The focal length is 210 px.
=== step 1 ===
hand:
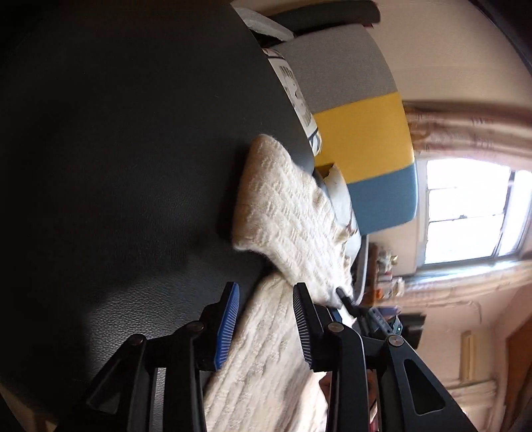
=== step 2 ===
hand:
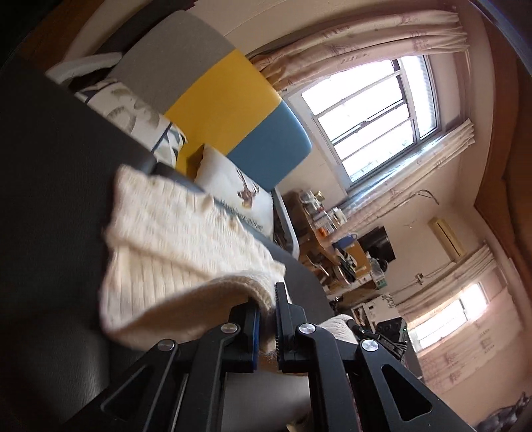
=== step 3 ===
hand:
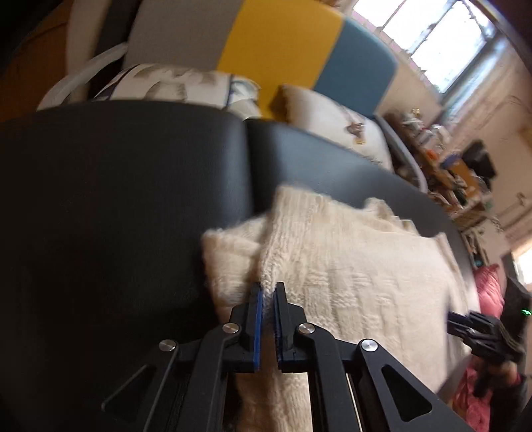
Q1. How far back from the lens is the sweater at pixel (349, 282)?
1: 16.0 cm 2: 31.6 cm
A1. 1

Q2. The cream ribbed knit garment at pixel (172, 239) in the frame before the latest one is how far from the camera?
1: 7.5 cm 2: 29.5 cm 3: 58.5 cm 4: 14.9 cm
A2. 2

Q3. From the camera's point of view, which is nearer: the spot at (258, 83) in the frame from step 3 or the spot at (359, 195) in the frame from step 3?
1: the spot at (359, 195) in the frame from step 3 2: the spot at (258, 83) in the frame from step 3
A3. 1

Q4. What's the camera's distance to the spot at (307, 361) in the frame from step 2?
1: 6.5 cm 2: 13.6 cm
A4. 1

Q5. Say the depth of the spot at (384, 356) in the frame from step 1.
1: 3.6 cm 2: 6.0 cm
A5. 2

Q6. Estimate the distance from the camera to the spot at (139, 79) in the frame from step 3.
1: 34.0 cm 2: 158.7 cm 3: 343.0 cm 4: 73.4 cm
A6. 1

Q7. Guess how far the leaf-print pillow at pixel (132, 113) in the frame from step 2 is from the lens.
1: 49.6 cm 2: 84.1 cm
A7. 1

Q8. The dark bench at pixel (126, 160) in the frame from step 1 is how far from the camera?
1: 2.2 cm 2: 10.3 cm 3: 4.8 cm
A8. 2

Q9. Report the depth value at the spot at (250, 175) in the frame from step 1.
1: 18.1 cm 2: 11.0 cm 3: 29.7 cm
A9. 1

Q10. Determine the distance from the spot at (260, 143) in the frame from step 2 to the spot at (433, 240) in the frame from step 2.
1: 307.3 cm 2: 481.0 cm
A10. 1

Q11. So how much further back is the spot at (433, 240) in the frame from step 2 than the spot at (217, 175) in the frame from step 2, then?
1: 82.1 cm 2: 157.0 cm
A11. 2

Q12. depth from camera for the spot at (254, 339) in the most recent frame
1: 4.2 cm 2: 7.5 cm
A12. 2

